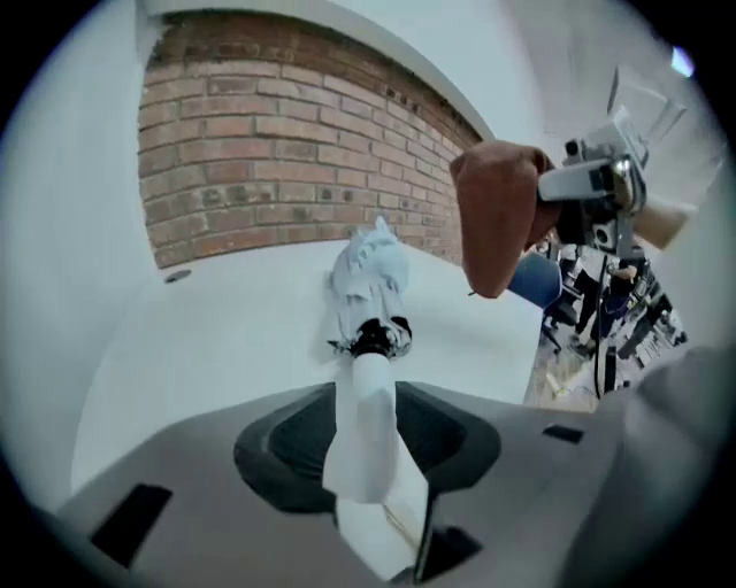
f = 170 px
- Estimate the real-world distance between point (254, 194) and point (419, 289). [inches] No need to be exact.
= 19
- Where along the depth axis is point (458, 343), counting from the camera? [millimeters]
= 219
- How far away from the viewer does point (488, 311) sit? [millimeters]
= 297
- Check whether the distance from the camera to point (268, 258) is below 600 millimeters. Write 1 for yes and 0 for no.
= 1
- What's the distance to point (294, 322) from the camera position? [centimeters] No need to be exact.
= 22
